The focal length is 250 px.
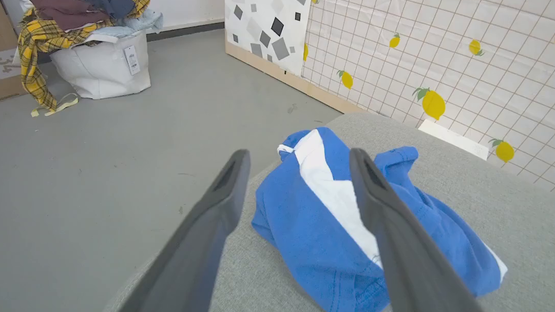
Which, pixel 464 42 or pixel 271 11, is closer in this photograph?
pixel 464 42

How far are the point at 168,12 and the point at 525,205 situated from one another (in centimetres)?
180.8

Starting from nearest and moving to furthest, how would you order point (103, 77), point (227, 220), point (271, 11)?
point (227, 220), point (103, 77), point (271, 11)

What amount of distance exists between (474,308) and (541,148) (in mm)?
977

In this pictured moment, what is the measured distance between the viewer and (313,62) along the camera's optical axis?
3.537 feet

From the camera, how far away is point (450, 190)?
323 mm

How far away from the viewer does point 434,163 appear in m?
0.366

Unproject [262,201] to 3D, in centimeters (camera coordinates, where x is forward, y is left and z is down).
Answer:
(25.5, 1.5, 4.5)

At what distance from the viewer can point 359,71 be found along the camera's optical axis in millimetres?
957

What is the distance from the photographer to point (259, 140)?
0.962m

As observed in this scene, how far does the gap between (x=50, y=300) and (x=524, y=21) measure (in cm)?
130.7

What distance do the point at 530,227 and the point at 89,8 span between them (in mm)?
1239

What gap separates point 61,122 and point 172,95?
412 mm

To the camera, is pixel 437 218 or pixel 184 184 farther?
pixel 184 184

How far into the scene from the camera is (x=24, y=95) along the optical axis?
1.048 metres

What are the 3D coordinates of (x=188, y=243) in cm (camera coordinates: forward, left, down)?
(7.1, 2.4, 2.4)

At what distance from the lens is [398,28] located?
79.2cm

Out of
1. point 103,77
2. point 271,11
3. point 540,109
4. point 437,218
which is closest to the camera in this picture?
point 437,218

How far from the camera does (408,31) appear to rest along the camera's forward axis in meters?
0.773

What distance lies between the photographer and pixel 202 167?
846mm

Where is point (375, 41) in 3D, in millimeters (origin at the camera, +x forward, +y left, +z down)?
(862, -350, -415)

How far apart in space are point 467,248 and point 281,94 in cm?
107.1

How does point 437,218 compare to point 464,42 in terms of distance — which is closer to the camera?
point 437,218
